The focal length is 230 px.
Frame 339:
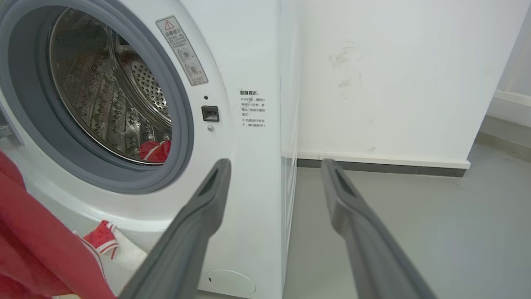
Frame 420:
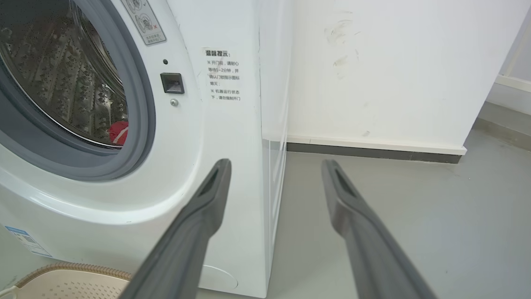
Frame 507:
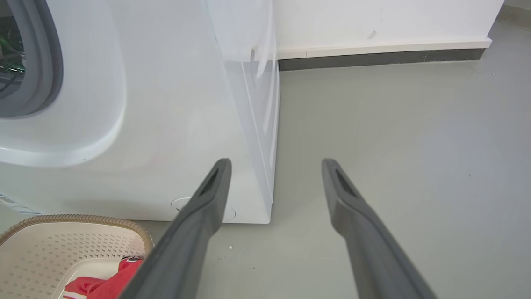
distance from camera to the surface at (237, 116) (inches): 9.2
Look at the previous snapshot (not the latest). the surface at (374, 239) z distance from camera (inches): 2.7
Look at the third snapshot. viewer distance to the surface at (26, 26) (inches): 7.5
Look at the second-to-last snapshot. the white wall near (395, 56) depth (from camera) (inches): 28.1
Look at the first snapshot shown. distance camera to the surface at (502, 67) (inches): 27.2
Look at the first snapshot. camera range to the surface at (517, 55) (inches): 38.8
